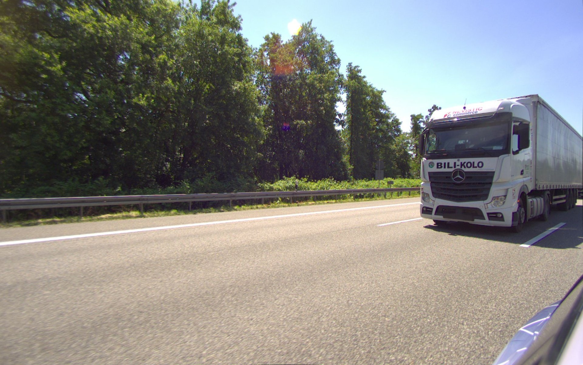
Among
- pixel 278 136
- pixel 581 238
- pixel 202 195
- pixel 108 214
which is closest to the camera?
pixel 581 238

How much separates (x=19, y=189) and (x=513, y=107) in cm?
1660

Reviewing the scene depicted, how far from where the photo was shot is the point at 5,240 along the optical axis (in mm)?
7022

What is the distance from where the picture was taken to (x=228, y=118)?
61.8 feet

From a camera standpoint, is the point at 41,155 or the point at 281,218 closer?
the point at 281,218

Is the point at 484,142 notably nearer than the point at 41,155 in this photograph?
Yes

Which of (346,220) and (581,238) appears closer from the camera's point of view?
(581,238)

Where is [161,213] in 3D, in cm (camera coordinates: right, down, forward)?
(-500, 132, 1199)

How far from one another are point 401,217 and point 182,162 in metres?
16.7

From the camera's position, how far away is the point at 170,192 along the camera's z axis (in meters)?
15.0

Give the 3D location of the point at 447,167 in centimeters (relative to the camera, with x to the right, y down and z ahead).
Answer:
(483, -33, 911)

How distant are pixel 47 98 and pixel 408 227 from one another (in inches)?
615

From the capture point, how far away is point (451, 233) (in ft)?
26.3

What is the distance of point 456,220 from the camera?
34.2 ft

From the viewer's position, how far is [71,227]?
8770 mm

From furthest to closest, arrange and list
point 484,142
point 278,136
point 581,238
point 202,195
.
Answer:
point 278,136 → point 202,195 → point 484,142 → point 581,238

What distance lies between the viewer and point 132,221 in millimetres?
10105

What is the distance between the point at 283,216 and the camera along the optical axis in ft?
38.1

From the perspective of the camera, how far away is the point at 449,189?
9069mm

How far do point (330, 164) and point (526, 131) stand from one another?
2787 cm

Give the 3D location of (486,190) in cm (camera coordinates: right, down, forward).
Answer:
(550, 29, 831)

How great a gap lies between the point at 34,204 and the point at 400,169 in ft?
199

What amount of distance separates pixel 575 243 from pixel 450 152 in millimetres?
3523
